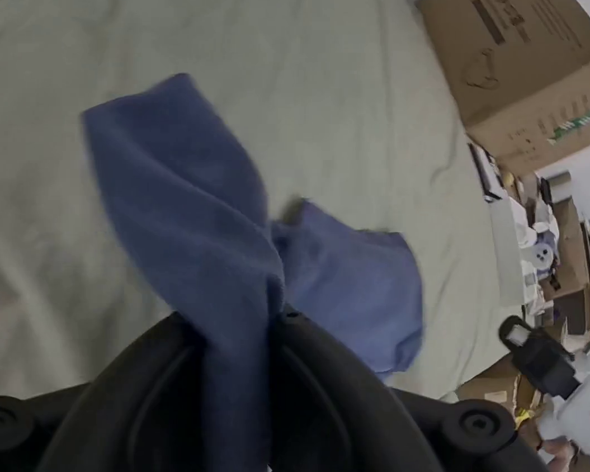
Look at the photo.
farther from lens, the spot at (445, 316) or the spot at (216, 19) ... spot at (445, 316)
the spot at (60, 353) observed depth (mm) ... 169
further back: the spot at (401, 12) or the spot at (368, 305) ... spot at (401, 12)
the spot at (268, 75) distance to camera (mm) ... 332
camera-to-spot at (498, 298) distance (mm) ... 702
